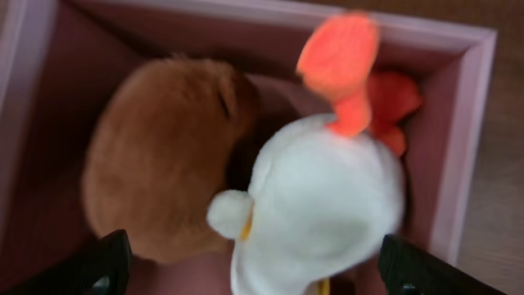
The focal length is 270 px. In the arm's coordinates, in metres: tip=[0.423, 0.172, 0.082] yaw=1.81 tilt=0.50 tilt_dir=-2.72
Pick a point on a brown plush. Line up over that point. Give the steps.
Brown plush: at (178, 115)
Spot straight below the gripper: (265, 227)
Offset right in the picture ≈ -0.036 m
Offset up in the picture ≈ 0.049 m
Picture right, in the arm's axes = (cos(yaw), sin(yaw)) = (cos(1.81), sin(1.81)) = (-0.237, 0.972)
Picture up, in the arm's axes = (-sin(yaw), cos(yaw)) = (-0.972, -0.237)
Move = offset right * picture right + offset up * picture up = -0.036 * (-0.237, 0.972) + 0.049 * (-0.972, -0.237) = (-0.039, -0.047) m
New position = tip + move = (0.423, 0.172) + (-0.039, -0.047) = (0.384, 0.125) m
Distance to move = sqrt((-0.039)^2 + (-0.047)^2) = 0.061 m
Lined up already (within 0.02 m)? 0.061 >= 0.02, so no
